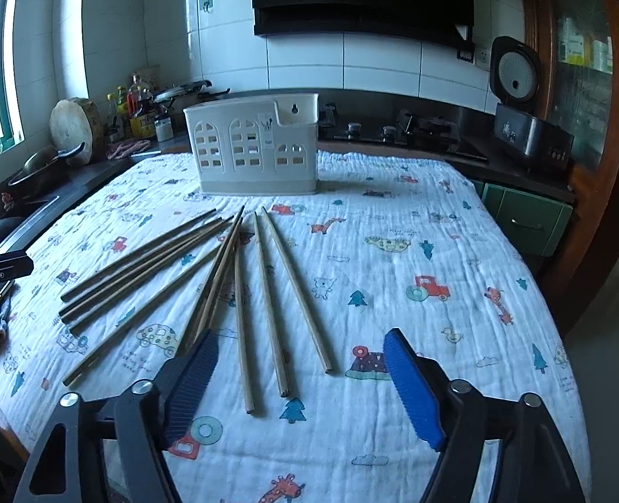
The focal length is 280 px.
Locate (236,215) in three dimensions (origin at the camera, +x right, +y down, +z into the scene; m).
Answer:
(-0.090, -0.045, 0.331)

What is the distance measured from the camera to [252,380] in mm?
172

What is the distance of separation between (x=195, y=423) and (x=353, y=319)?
144 millimetres

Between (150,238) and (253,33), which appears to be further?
(253,33)

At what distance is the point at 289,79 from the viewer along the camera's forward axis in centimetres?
103.9

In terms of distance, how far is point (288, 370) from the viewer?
7.06 inches

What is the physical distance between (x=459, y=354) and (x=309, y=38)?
4.034 ft

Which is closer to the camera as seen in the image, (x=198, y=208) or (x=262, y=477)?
(x=262, y=477)

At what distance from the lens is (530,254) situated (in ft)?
2.36

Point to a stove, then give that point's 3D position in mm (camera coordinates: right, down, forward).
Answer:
[411,132], at (343, -399, 818)

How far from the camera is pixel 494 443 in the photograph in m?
0.12

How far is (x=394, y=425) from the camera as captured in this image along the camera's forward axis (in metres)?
0.14

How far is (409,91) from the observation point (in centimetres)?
98.7

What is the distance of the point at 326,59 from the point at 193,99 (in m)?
0.59

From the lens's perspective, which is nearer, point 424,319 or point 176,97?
point 424,319

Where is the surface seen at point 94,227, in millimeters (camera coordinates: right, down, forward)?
(-353, -44, 351)

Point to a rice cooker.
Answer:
[522, 119]

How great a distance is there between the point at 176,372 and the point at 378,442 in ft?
0.43

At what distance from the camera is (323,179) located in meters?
0.45
